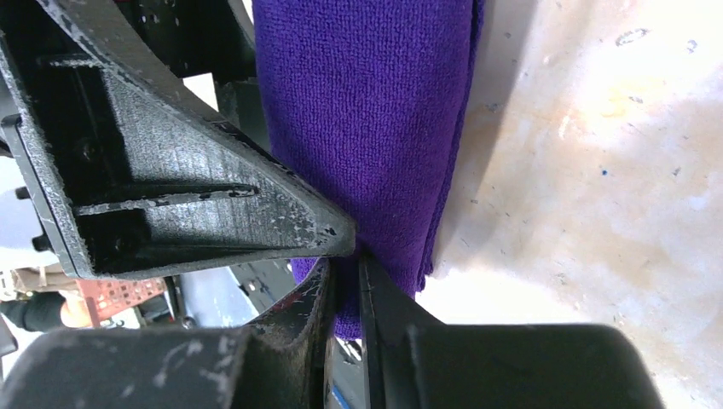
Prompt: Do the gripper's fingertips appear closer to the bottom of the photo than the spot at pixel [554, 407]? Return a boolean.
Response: False.

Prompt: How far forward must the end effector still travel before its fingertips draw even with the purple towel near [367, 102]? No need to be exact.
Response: About 1 centimeter.

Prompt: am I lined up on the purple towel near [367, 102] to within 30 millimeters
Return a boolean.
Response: False

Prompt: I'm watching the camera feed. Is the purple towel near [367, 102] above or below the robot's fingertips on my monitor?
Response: The purple towel near [367, 102] appears above the robot's fingertips in the camera image.

